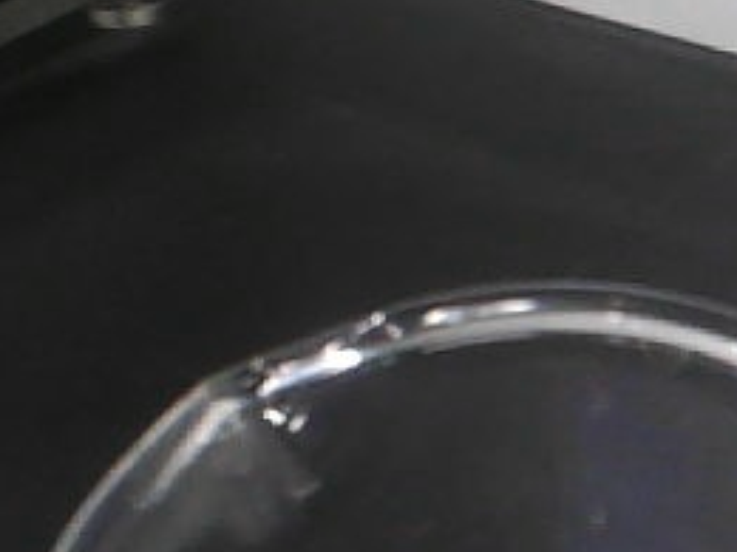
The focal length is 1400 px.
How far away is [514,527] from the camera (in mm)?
118

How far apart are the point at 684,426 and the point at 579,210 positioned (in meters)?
0.61

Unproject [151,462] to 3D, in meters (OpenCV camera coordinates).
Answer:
(-0.016, 0.014, 0.110)

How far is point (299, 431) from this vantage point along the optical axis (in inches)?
4.52

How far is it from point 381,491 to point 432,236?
0.60 m

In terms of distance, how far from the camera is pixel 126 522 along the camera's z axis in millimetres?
106

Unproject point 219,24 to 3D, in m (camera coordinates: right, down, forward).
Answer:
(-0.095, -0.164, 0.960)

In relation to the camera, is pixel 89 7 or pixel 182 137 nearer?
pixel 182 137

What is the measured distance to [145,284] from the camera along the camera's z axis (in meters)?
0.71

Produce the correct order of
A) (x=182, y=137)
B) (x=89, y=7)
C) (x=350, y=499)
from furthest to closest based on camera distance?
1. (x=89, y=7)
2. (x=182, y=137)
3. (x=350, y=499)

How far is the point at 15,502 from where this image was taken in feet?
1.94

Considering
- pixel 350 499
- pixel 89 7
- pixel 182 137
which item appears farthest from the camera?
pixel 89 7

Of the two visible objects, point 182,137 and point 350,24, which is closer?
point 182,137

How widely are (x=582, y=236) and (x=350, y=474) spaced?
0.59 meters

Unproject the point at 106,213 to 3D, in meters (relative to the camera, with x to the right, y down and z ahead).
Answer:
(-0.136, -0.032, 0.774)

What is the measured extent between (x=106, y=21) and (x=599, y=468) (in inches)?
34.21

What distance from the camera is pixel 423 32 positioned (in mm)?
917

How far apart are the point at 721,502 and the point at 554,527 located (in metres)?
0.01

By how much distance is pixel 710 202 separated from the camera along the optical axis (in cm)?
70.8

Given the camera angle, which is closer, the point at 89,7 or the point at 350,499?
the point at 350,499

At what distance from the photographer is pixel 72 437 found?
2.032 feet

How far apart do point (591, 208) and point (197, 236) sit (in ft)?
0.67

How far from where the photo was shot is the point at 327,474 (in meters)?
0.12
